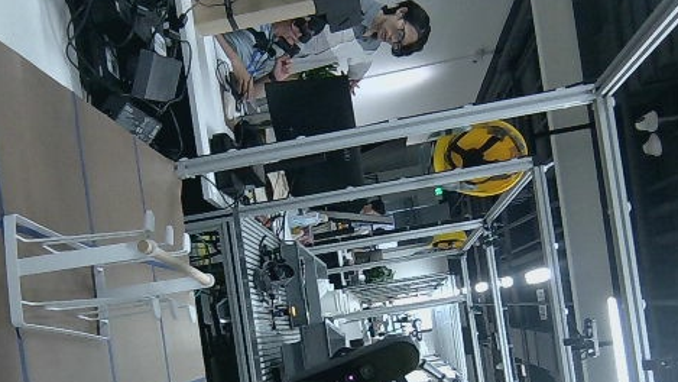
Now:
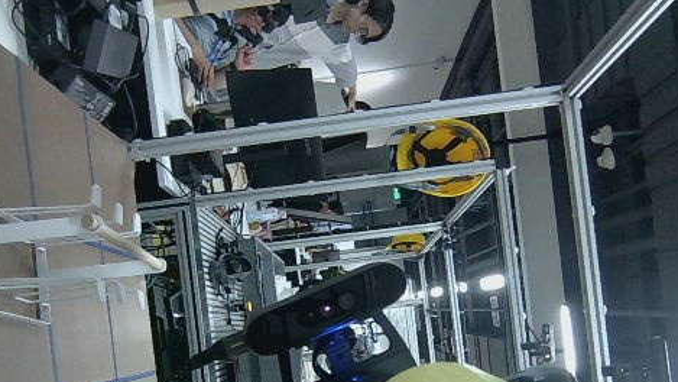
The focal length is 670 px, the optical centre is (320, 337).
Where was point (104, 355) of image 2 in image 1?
[159, 365]
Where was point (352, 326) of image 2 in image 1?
moved
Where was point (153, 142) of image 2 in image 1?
[198, 160]
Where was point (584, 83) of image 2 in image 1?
[618, 78]
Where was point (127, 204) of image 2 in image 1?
[176, 223]
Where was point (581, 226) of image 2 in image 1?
[618, 223]
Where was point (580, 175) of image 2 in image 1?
[615, 173]
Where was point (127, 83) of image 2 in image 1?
[173, 105]
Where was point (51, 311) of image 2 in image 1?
[110, 327]
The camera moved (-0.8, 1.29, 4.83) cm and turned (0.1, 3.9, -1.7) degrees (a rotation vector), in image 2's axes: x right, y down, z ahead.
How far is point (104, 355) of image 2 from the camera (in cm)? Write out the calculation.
Match in image 1: (159, 365)
Lens distortion: small
With the camera's turn undone = (159, 365) rotated by (-0.1, -3.9, 1.7) degrees = (109, 361)
Parallax in y = 361 − 355 = 6 px, too small to triangulate
Estimated depth ≈ 112.9 cm
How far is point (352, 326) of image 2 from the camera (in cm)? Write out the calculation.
Match in image 1: it moved, so can't triangulate
Estimated depth ≈ 33.6 cm
